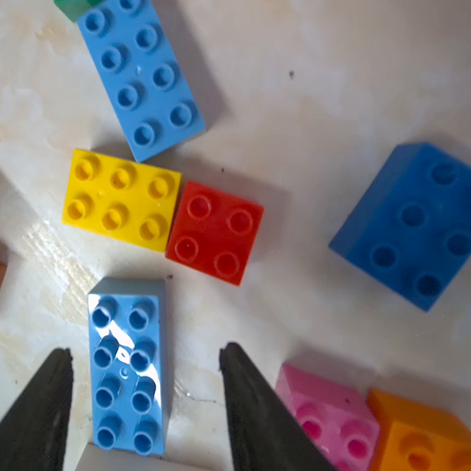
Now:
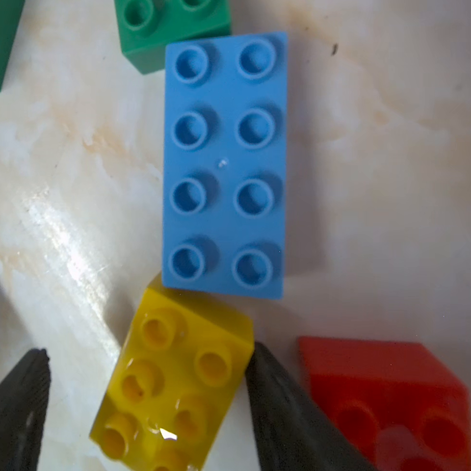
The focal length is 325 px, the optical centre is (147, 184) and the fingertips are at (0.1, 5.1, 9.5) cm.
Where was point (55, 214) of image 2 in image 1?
[21, 91]
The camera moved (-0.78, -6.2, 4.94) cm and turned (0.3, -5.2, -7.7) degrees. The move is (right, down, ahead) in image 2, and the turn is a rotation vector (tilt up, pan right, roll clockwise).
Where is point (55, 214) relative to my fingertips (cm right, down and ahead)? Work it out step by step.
Match in image 1: (21, 91)
Lens distortion: small
Without the rotation = (21, 91) rotated by (-0.3, 5.2, 7.7) degrees = (67, 82)
Shift in y = 82 − 214 = -132 px
Pixels from centre = 82 − 184 = -102 px
Depth = (focal length × move down − pixels from centre × move ahead) / shift = (325 × (-6.2) − (-102) × 4.94) / (-132) = (-2015 − (-503.88)) / (-132) = -1511.12 / (-132) = 11.4 cm
Right of the camera = (x − centre x) × depth / focal length = (55 − 147) × 11.4 / 325 = -3.2 cm
Down from the camera = (y − centre y) × depth / focal length = (214 − 184) × 11.4 / 325 = 1.1 cm
Offset = (right, down, depth) − fingertips = (-3.2, 1.1, 11.4) − (0.1, 5.1, 9.5) = (-3.3, -4.0, 1.9) cm
Is that point where the fingertips would close? no
